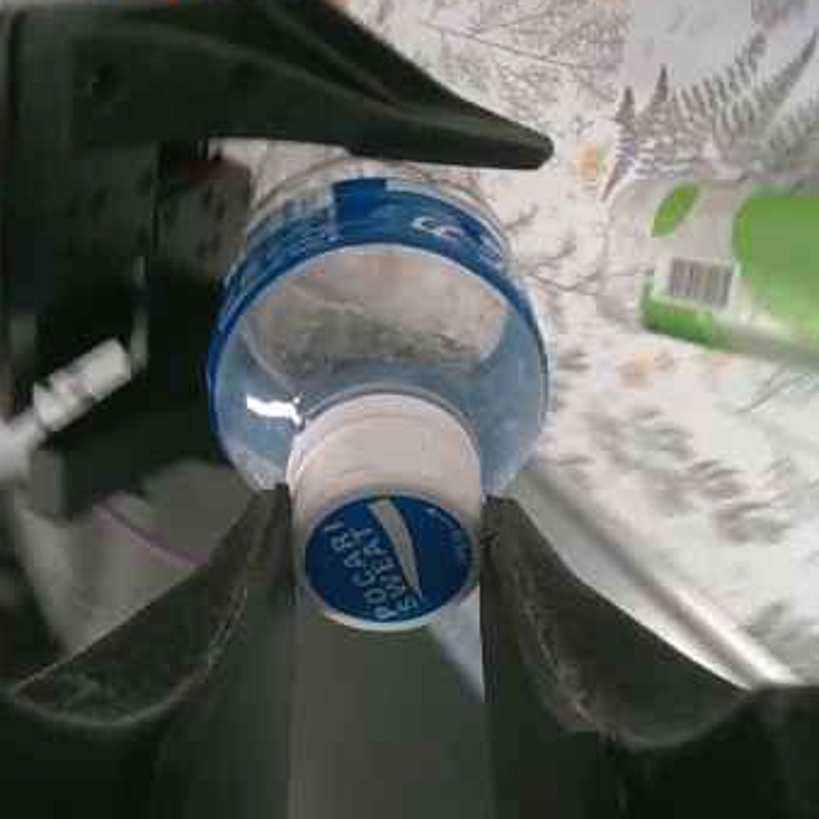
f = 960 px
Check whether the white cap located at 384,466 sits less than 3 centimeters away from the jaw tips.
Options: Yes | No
Yes
